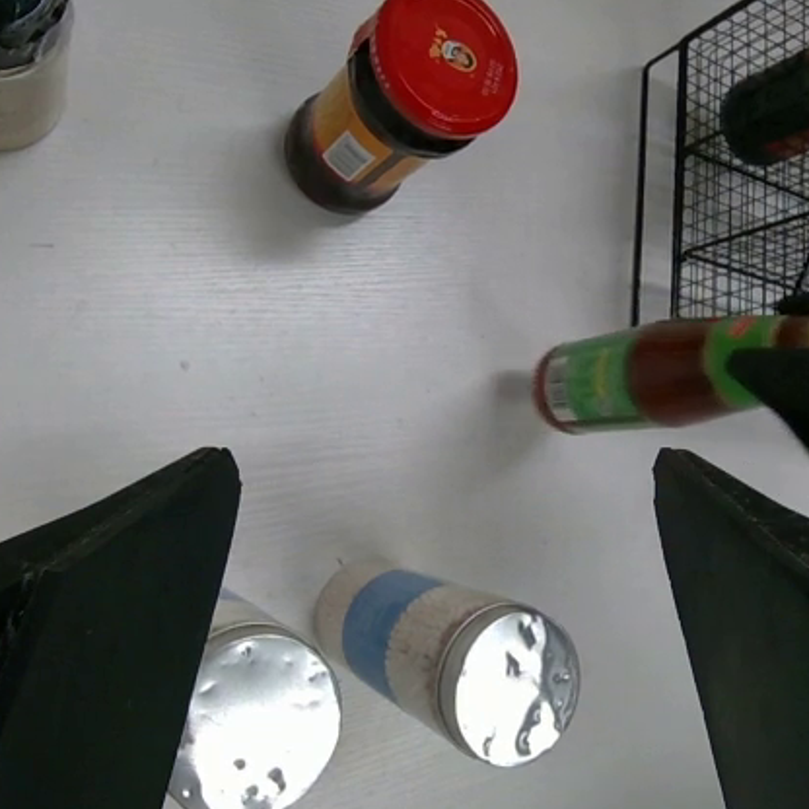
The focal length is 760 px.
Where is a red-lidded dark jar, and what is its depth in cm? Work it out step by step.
Location: (426, 78)
Edge pixels: (351, 55), (450, 154)
Size in the image = √((450 − 351)² + (154 − 55)²) = 140 px
Real size ≈ 5.6 cm
Distance = focal length × real size / size in the image = 760 × 5.6 / 140 = 30.4 cm
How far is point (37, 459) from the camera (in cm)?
33.7
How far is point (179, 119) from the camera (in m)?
0.381
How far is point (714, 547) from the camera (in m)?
0.112
